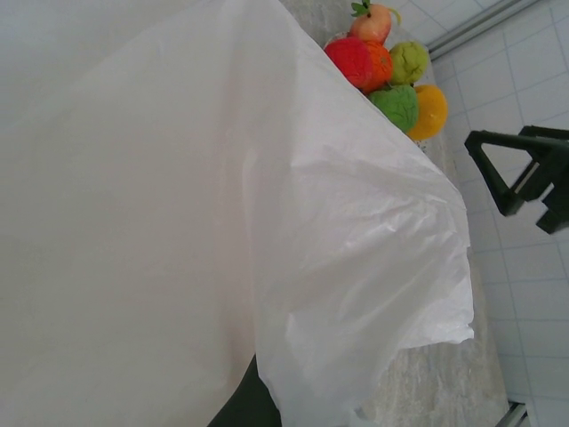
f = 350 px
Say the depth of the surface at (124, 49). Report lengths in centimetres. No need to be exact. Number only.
27
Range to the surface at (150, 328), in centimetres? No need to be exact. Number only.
24
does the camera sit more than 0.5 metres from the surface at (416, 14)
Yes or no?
yes
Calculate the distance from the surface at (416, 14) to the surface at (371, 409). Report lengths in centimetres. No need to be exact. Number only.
68
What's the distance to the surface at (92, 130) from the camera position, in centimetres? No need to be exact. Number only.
24
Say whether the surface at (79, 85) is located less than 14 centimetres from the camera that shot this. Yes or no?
no
